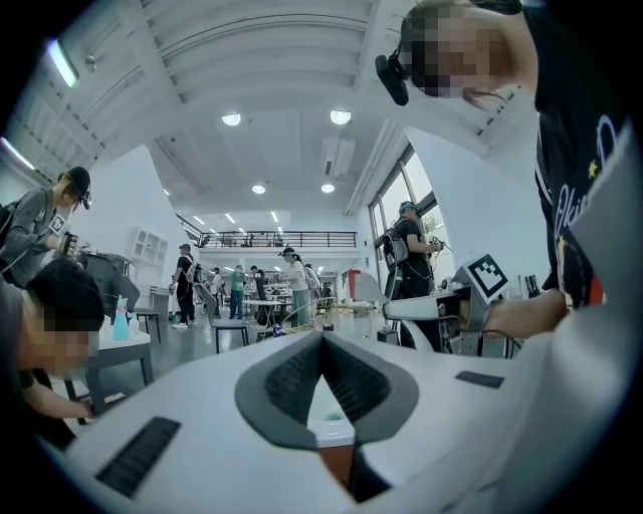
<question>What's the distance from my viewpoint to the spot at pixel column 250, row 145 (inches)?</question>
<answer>169.3 in</answer>
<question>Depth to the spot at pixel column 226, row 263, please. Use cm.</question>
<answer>581.4 cm</answer>
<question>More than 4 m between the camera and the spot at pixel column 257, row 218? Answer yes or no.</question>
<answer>Yes</answer>
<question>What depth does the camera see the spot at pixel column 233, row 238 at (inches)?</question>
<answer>240.4 in</answer>
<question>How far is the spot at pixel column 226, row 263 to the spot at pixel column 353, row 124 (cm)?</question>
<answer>687.9 cm</answer>
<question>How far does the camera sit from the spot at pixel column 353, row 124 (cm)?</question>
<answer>365.0 cm</answer>
